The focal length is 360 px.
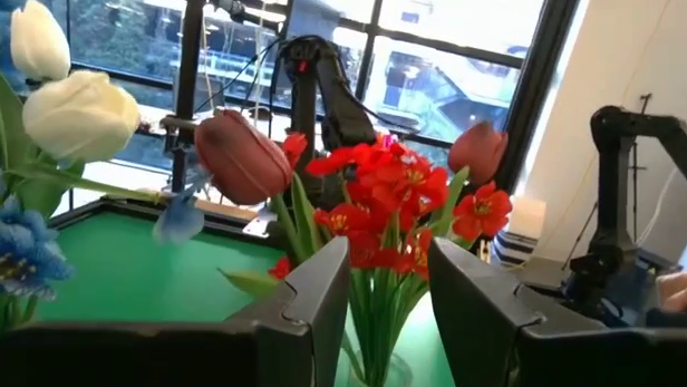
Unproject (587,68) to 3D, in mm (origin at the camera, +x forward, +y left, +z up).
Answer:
(2261, -1557, 799)

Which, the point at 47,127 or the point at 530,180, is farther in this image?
the point at 530,180

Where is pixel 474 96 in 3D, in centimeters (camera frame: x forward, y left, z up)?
(295.1, -107.9, 79.9)

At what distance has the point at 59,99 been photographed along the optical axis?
0.461 ft

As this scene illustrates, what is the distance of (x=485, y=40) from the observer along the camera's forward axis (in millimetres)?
2806

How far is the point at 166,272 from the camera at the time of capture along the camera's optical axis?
0.589 m

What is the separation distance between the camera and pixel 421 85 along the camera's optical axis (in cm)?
299.6

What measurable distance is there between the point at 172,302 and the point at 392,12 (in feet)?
9.521

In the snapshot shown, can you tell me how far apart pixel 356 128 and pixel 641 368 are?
53.1 cm

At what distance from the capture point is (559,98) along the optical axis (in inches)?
92.88

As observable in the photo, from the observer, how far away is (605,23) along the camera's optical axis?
7.098ft

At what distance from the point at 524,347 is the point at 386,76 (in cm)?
315.4

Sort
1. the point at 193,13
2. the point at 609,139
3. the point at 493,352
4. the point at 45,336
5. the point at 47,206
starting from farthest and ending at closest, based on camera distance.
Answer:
1. the point at 193,13
2. the point at 609,139
3. the point at 47,206
4. the point at 493,352
5. the point at 45,336

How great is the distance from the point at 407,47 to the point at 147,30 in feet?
7.378

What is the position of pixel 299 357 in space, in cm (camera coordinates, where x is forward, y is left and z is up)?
(6.3, 0.8, -2.9)

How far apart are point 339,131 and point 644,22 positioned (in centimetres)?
257.2

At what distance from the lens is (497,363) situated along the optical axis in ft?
0.207

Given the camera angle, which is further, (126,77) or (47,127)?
(126,77)

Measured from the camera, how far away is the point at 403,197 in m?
0.187

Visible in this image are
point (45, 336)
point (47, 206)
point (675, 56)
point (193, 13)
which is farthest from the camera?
point (675, 56)

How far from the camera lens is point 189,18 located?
3.341 feet

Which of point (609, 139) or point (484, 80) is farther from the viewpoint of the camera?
point (484, 80)

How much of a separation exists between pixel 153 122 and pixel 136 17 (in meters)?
1.638
